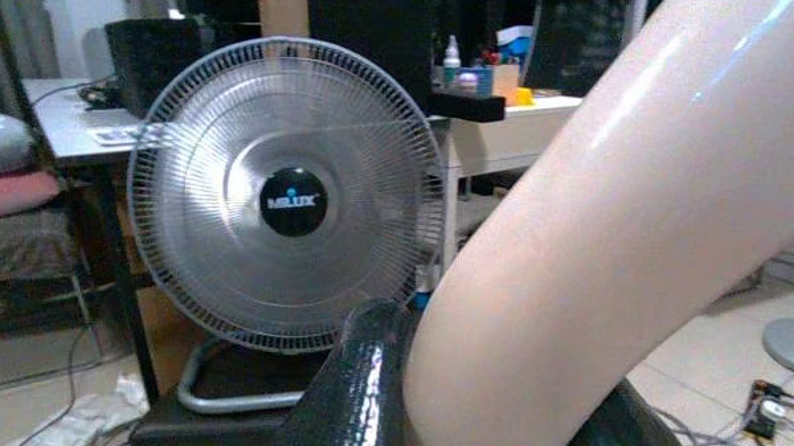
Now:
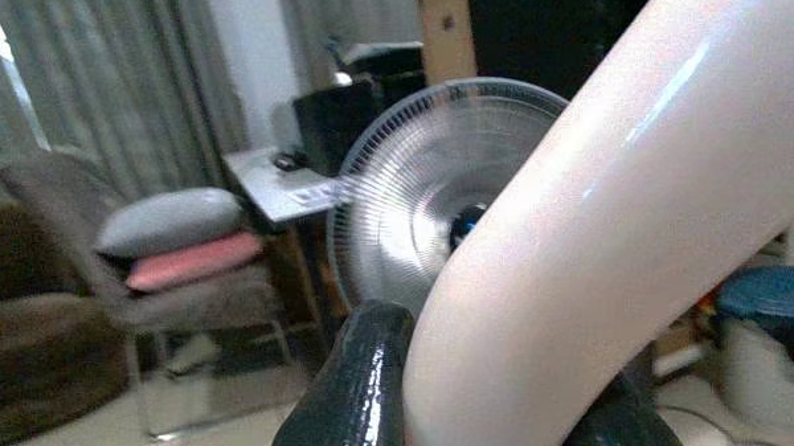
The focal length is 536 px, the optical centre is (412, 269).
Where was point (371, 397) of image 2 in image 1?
on the gripper
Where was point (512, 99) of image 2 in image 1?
[340, 66]
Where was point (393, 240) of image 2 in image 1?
[203, 194]
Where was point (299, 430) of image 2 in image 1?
on the gripper
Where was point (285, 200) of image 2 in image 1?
[83, 138]
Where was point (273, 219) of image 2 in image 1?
[61, 156]
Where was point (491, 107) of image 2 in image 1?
[318, 70]
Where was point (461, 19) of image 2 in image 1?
out of view
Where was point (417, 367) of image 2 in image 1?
on the gripper
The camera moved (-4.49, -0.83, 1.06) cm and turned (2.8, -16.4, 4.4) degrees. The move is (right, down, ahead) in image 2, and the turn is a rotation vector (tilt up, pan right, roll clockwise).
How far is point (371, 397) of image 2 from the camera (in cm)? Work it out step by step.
Match in image 1: it moves with the camera, so can't triangulate
Depth by eye ≈ 6.0 cm
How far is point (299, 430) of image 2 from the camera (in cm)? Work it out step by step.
Match in image 1: it moves with the camera, so can't triangulate
Depth by eye ≈ 5.9 cm
